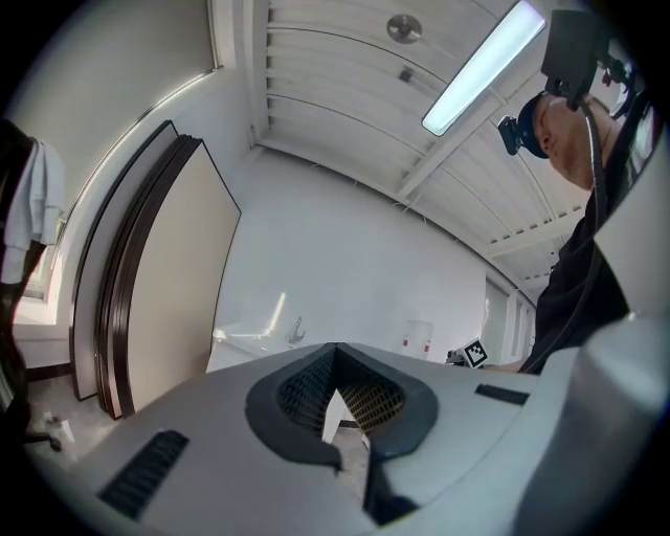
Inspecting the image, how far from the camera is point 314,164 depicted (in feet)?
6.032

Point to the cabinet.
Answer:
[252,341]

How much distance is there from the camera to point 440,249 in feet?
6.710

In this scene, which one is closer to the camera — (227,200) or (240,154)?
(227,200)

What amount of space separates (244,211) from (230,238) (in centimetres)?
34.5

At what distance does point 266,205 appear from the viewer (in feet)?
5.189

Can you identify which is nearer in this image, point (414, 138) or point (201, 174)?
point (201, 174)

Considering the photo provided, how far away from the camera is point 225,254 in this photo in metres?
1.327

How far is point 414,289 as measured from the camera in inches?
70.56

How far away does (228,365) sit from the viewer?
0.806 meters

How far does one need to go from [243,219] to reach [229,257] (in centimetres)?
42.4

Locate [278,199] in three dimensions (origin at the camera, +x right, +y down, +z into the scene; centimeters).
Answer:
(-62.2, -76.7, 163.0)

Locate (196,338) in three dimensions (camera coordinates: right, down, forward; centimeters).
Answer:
(-108.7, 55.8, 94.3)

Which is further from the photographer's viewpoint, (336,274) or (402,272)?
(402,272)

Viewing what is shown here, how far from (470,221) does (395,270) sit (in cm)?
150.2

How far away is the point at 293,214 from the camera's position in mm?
1635

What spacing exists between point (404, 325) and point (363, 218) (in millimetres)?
1343

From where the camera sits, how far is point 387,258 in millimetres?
1792
